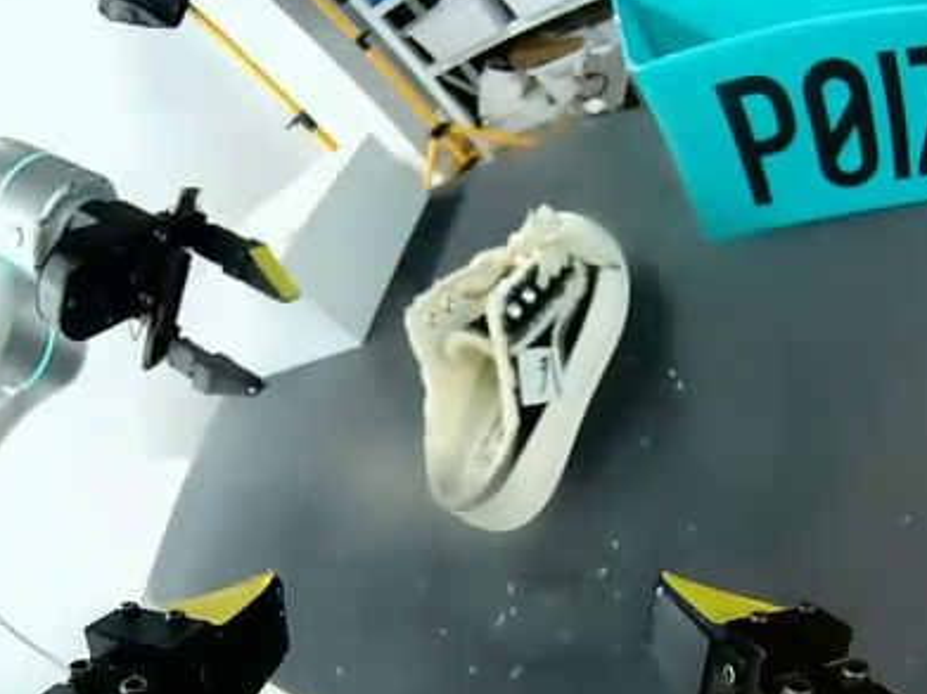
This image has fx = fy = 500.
quick one: does the white sneaker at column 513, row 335 move right or left to get to the teal shoebox?
right

Which way, up or down in the image, would the teal shoebox have to slide to end up at the white sneaker?
down

Does the white sneaker have a width below 20cm? Yes or no?
Yes.

